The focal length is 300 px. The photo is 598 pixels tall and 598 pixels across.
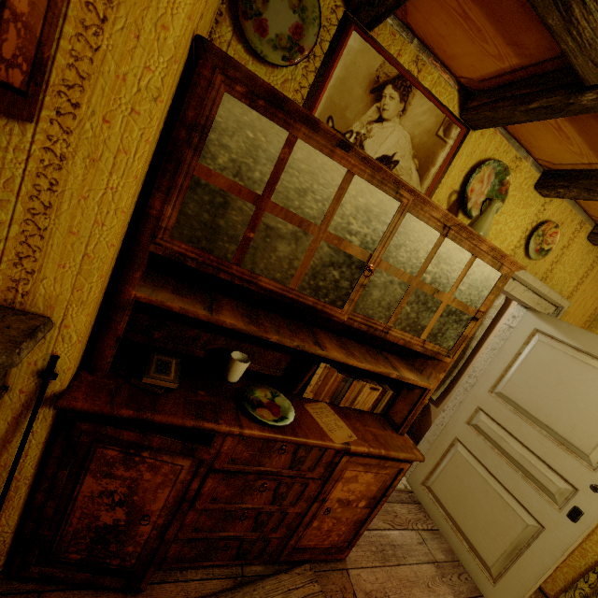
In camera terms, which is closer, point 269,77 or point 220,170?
point 220,170

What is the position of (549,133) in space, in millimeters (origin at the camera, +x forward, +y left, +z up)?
(1687, -1415, 935)

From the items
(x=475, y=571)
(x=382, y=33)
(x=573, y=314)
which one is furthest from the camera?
(x=573, y=314)

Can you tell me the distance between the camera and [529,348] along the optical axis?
256 cm

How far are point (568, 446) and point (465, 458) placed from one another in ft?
2.60

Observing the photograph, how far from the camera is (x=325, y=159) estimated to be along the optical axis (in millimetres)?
1114

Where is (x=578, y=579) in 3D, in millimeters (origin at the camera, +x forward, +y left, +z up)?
(2457, -2300, -2307)

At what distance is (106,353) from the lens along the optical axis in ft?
3.84

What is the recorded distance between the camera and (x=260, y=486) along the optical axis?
1.51 meters

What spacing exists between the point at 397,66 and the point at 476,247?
995mm

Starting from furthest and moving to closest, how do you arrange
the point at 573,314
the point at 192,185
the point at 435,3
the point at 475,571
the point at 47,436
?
the point at 573,314 > the point at 475,571 > the point at 435,3 > the point at 47,436 > the point at 192,185

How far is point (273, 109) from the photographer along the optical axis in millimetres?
1013

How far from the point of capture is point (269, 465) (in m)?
1.50

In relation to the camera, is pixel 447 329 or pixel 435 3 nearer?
pixel 435 3

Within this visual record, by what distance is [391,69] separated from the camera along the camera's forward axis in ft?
4.97

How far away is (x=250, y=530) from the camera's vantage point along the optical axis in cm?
164

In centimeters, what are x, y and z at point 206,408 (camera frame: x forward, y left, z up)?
(132, 41, -49)

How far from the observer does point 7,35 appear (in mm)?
591

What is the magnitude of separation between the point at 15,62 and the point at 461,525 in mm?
3674

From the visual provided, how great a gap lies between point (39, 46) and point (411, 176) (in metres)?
1.67

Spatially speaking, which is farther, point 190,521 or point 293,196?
point 190,521

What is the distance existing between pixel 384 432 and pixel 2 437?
1.82m

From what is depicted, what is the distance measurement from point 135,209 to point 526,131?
7.09 ft
